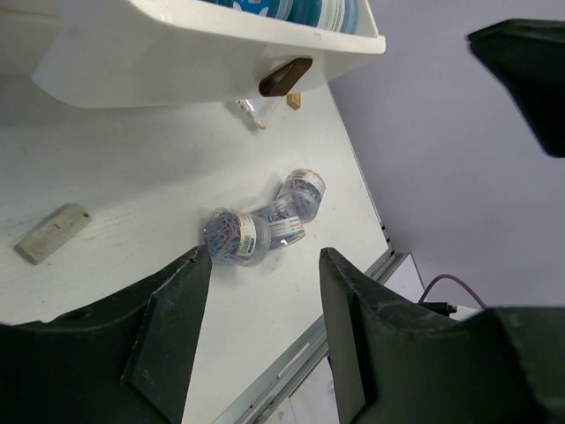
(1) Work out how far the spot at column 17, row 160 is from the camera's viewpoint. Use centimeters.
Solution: 27.3 cm
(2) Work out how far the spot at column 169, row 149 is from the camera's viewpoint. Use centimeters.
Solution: 38.3 cm
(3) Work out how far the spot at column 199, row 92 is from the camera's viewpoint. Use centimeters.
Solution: 21.1 cm
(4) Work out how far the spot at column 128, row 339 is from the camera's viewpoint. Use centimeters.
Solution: 6.8 cm
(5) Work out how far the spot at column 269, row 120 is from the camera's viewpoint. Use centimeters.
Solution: 53.3 cm
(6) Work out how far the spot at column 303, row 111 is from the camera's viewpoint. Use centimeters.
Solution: 61.1 cm
